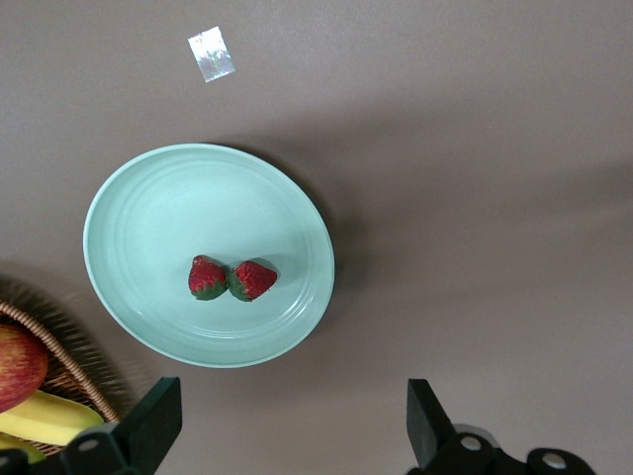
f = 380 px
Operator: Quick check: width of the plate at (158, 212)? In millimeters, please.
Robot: About 195 mm across.
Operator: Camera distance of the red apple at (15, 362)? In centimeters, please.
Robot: Roughly 30.9 cm.
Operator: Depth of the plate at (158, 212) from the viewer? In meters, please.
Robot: About 0.309 m from the camera.
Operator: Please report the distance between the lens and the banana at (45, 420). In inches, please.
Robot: Maybe 13.6 in.
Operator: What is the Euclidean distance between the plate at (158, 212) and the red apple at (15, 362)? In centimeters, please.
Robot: They're about 17.0 cm apart.
